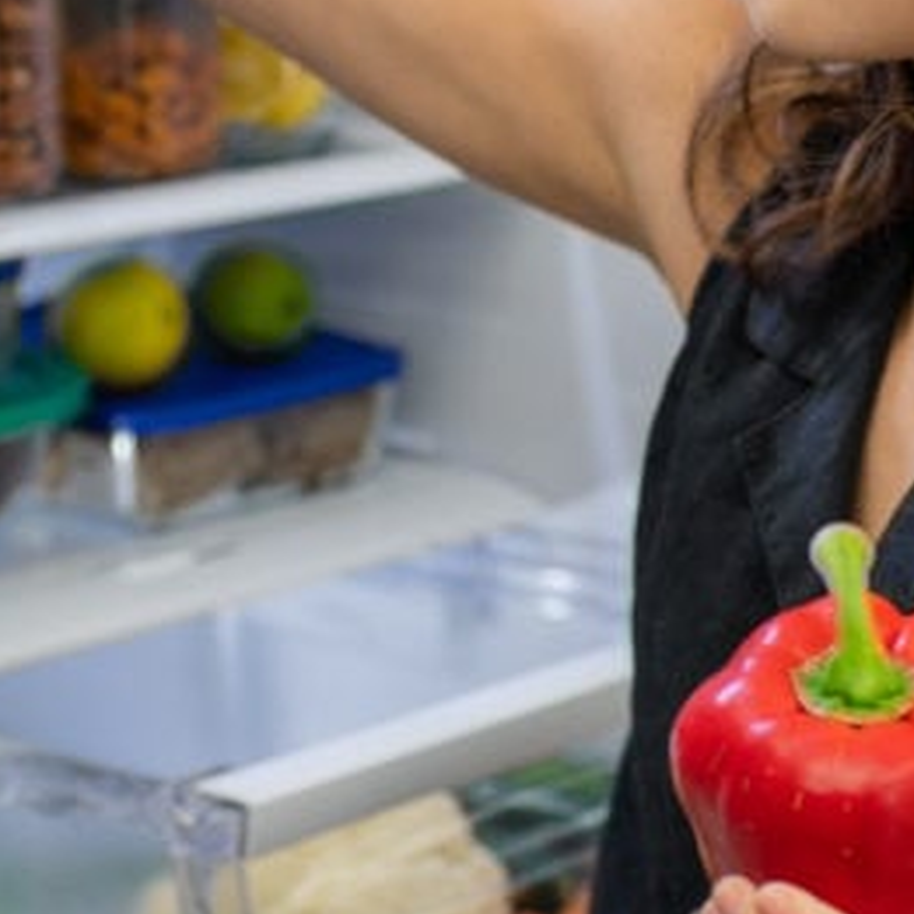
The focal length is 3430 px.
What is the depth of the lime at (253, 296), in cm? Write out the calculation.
Edges: (190, 303), (316, 303)
Actual span ~ 6.6 cm
Span in the image = 316 - 190 = 126 px
Depth = focal length * actual span / span in the image = 3430 * 6.6 / 126 = 179.7 cm
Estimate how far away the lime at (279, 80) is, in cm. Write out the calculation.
Edges: (222, 91), (327, 91)
Actual span ~ 5.3 cm
Span in the image = 327 - 222 = 105 px
Depth = focal length * actual span / span in the image = 3430 * 5.3 / 105 = 173.1 cm
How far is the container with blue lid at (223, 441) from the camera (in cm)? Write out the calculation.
Edges: (46, 466), (396, 394)
Actual span ~ 18.0 cm
Span in the image = sqrt((396 - 46)**2 + (466 - 394)**2) = 357 px
Depth = focal length * actual span / span in the image = 3430 * 18.0 / 357 = 172.9 cm
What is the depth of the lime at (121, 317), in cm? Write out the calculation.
Edges: (50, 326), (193, 326)
Actual span ~ 7.1 cm
Span in the image = 193 - 50 = 143 px
Depth = focal length * actual span / span in the image = 3430 * 7.1 / 143 = 170.3 cm
